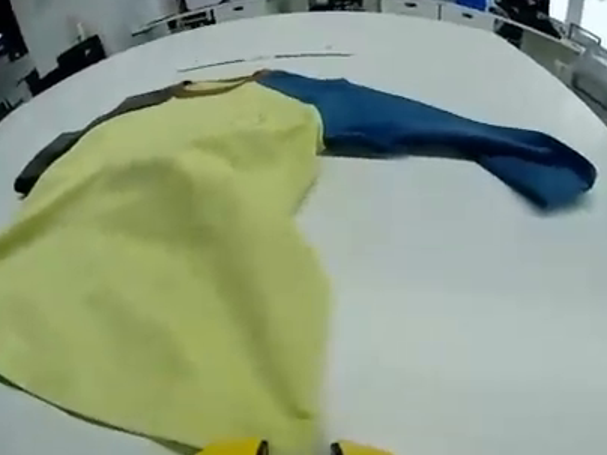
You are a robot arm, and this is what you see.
[INFO] camera depth of the spot at x=265, y=102: 0.308 m
[INFO] deeper of the spot at x=562, y=331 and the spot at x=274, y=90: the spot at x=274, y=90
[INFO] the spot at x=452, y=350 range from camera: 0.127 m
[INFO] extra camera distance the spot at x=534, y=155 compared to the spot at x=289, y=424: 0.111 m
[INFO] viewer distance to the spot at x=424, y=385: 0.118 m
[INFO] direct distance the spot at x=289, y=424–the spot at x=265, y=102: 0.290 m
[INFO] est. distance the spot at x=424, y=385 to the spot at x=274, y=90: 0.321 m
